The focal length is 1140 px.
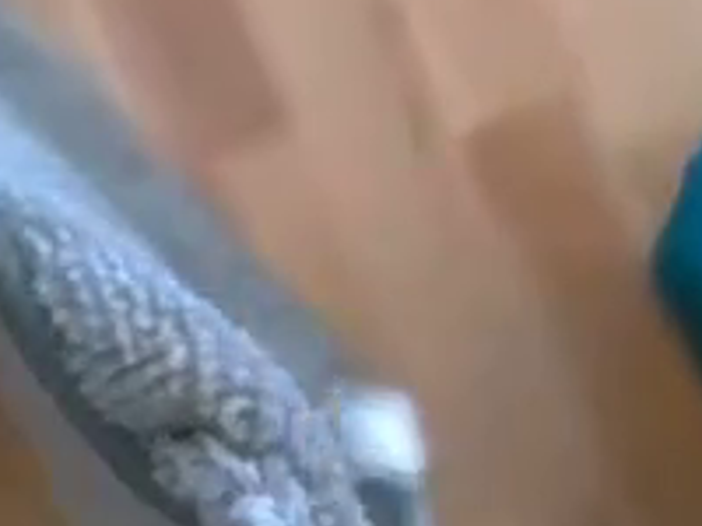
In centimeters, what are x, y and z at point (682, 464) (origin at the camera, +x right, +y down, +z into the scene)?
(9.3, 5.9, 33.9)

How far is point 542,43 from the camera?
1.274 ft

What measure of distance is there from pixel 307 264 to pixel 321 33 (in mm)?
80

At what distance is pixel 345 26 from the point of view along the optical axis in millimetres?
383

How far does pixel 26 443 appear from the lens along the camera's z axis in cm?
31.7

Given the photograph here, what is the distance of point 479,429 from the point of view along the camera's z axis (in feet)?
1.101

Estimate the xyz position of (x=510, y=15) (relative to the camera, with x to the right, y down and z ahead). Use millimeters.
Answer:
(49, -78, 391)

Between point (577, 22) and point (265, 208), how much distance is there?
0.120 meters

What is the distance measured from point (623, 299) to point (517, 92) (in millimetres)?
74

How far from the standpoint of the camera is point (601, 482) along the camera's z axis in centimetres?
33.4

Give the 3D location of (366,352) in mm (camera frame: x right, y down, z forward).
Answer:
(3, 27, 340)

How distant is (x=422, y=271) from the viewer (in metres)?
0.353

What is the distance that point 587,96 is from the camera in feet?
1.255

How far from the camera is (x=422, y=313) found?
348mm

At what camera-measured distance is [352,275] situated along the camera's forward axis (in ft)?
1.147
